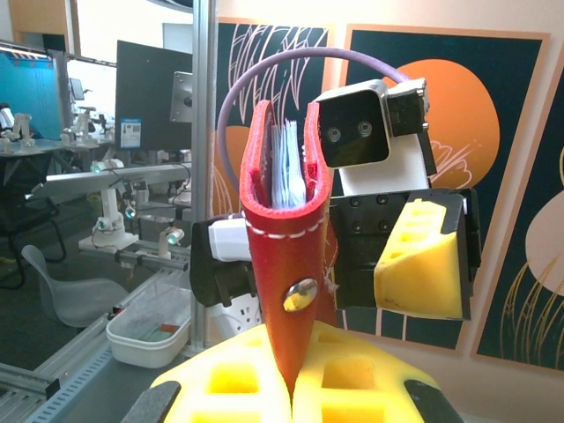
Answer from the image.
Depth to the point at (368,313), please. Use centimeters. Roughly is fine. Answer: about 76 centimeters
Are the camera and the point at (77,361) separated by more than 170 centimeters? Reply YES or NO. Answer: NO
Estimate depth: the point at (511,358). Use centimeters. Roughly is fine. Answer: about 73 centimeters
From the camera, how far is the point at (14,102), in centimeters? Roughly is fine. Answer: about 344 centimeters
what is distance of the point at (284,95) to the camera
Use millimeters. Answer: about 669 millimeters
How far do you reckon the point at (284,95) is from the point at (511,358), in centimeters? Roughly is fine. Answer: about 72 centimeters
